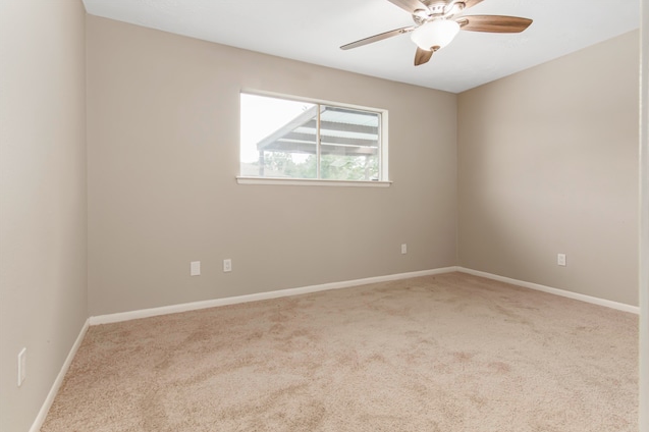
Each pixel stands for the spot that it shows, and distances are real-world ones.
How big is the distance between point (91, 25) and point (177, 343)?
246cm

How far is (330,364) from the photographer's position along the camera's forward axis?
2.01 metres

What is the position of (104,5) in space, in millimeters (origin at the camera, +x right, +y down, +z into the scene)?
(-1604, -1533, 2521)

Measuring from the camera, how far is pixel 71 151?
84.5 inches

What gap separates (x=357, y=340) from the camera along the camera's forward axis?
234 cm

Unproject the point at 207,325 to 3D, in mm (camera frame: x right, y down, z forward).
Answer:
(-890, 832, 2629)

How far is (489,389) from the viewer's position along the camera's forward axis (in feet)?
5.71

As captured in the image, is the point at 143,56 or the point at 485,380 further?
the point at 143,56

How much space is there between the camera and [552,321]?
8.92 feet

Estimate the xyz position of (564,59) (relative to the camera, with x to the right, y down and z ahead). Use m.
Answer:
(2.35, -1.53, 3.39)

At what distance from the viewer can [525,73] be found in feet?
12.3

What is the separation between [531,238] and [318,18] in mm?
3081

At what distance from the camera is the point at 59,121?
1.86 metres

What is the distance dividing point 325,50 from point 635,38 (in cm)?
261

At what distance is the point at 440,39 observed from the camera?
2.13m

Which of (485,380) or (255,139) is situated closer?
(485,380)

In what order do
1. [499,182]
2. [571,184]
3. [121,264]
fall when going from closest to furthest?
[121,264] → [571,184] → [499,182]

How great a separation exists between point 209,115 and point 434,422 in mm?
2820

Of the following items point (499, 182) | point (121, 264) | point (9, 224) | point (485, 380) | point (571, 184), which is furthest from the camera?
point (499, 182)

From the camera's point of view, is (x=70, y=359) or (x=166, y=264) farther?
(x=166, y=264)

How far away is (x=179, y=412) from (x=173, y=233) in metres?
1.69

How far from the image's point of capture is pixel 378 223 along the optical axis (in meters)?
4.02

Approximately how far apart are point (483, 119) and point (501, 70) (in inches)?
24.1
